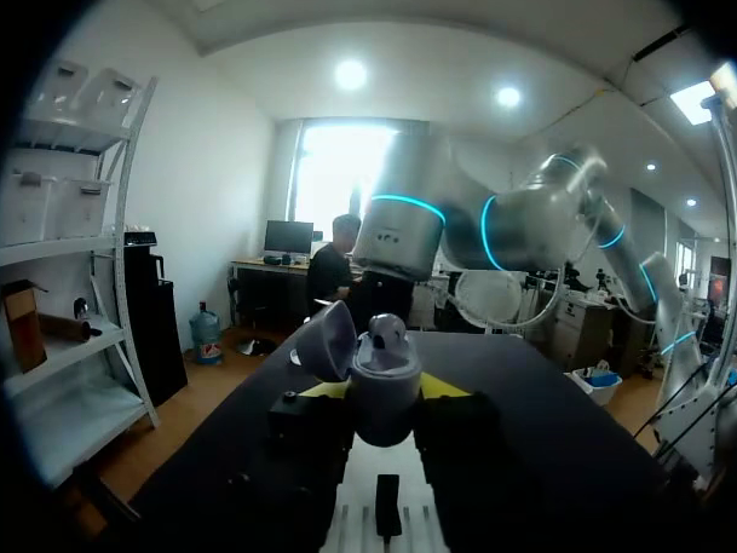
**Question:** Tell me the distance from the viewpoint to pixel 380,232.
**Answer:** About 0.269 metres

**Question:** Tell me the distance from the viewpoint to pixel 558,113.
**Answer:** About 1.675 metres

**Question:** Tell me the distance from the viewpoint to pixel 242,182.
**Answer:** About 2.342 metres

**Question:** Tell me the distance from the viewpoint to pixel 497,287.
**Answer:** About 1.179 metres

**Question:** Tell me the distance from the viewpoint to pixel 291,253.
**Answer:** About 2.703 metres

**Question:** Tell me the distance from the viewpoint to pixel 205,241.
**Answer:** About 1.929 metres

